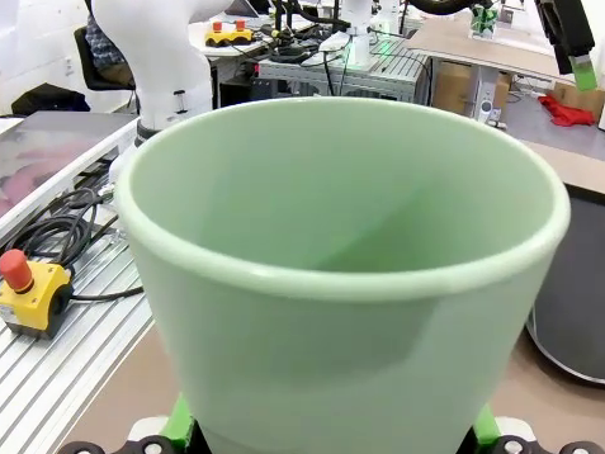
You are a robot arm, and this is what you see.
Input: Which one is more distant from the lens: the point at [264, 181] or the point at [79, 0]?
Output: The point at [79, 0].
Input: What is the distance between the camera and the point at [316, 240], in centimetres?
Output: Roughly 12.8 centimeters.
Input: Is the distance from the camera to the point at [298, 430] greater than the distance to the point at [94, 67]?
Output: No.
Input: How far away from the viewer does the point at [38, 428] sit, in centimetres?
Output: Roughly 38.8 centimeters.
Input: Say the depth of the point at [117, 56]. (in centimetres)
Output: Roughly 205.6 centimeters.
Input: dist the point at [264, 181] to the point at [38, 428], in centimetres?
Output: Roughly 43.8 centimeters.
